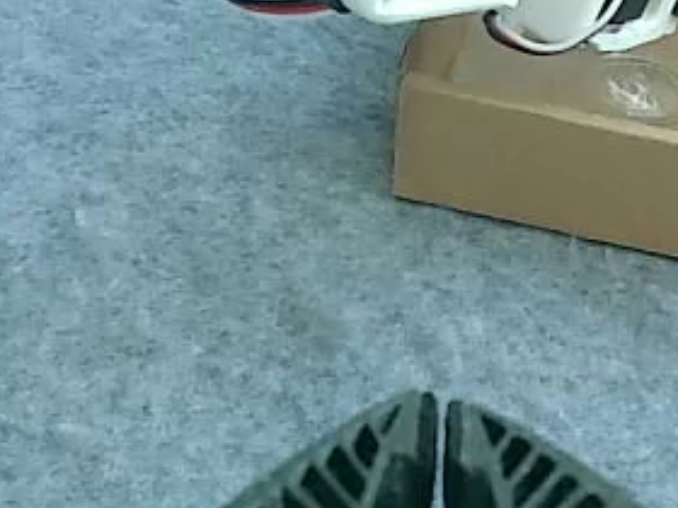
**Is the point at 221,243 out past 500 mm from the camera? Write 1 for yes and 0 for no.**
0

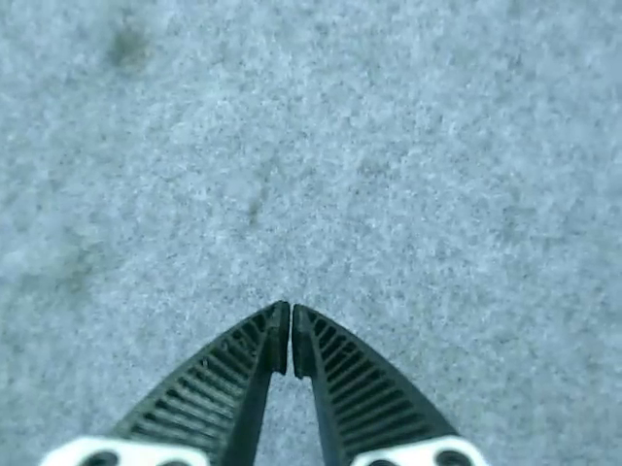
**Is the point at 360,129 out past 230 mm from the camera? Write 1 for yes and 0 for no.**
0

